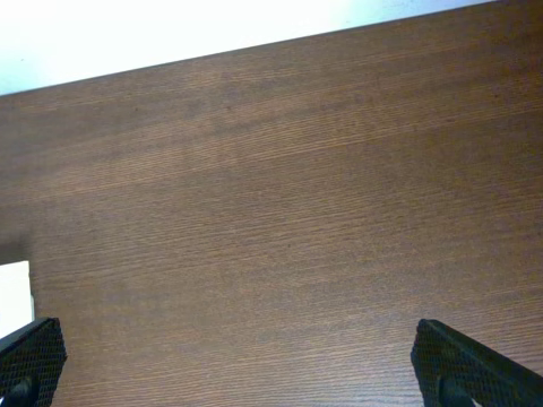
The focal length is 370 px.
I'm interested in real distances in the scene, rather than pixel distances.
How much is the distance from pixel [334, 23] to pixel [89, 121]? 31.4 cm
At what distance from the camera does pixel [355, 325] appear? 36.9 cm
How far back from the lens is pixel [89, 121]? 42.0 cm
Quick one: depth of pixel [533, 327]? 37.3 cm
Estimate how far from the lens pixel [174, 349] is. 35.9 cm
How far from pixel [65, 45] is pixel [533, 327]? 55.5 cm
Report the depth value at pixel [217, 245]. 38.6 cm
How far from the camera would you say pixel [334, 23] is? 44.1 cm
